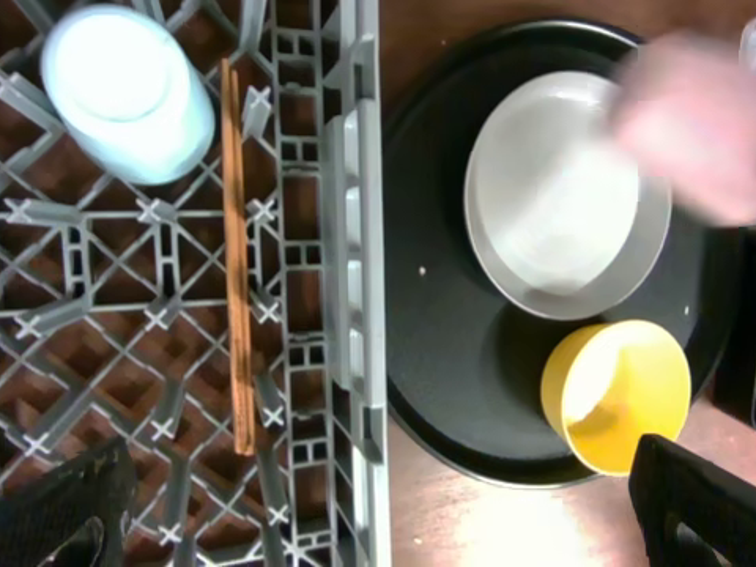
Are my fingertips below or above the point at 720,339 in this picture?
below

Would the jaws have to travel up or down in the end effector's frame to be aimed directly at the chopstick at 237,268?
down

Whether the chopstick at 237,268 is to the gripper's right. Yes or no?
no

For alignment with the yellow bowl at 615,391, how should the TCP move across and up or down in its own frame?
195 millimetres to the right, 202 millimetres down

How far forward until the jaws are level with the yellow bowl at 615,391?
about 281 millimetres

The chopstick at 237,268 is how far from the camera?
about 311 millimetres

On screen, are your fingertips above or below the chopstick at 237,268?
below

